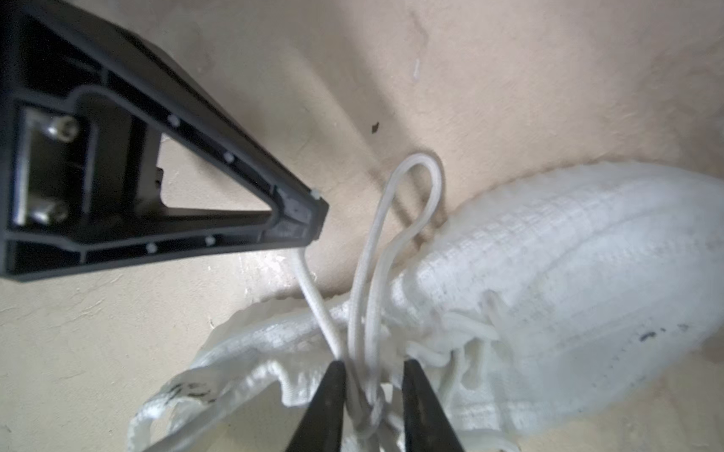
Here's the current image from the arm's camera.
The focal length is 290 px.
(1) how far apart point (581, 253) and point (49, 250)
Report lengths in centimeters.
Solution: roughly 16.3 cm
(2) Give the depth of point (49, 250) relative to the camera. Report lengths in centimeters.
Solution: Maybe 8.1 cm.
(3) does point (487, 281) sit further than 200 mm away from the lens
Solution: Nope.
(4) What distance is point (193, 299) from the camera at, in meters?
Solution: Maybe 0.177 m.
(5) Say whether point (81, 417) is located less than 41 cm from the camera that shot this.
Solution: Yep.
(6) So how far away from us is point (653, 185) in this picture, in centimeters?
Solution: 9.3 cm.
